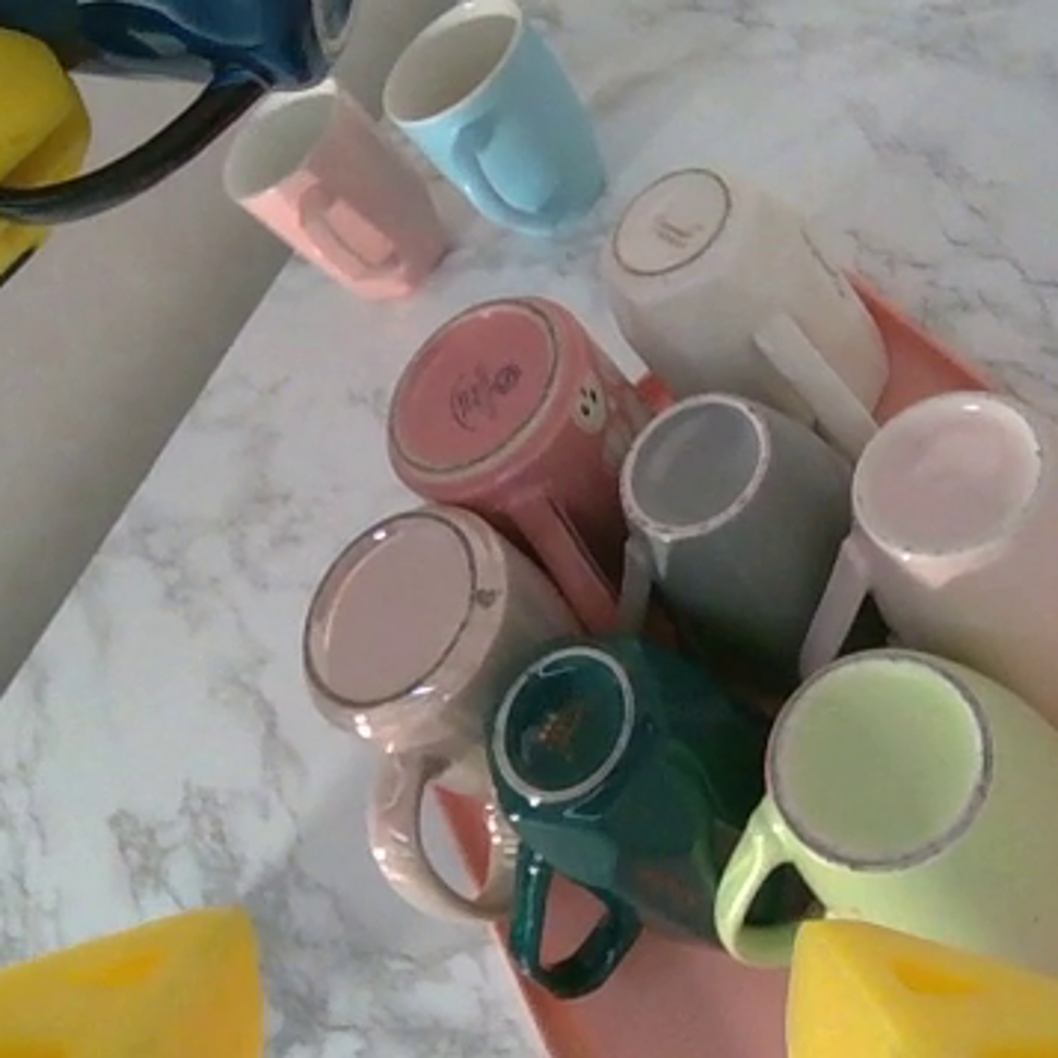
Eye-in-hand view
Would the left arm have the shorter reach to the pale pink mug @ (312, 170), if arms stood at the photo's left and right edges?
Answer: yes
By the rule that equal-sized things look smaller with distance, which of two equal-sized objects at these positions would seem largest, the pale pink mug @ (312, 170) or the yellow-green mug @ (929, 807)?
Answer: the yellow-green mug
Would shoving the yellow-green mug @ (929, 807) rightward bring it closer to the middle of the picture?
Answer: no
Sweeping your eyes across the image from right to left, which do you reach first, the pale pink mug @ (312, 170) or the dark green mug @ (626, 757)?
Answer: the dark green mug
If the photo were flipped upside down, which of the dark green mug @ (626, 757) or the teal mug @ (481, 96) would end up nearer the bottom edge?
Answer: the teal mug
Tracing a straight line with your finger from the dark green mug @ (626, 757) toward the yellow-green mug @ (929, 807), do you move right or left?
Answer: right
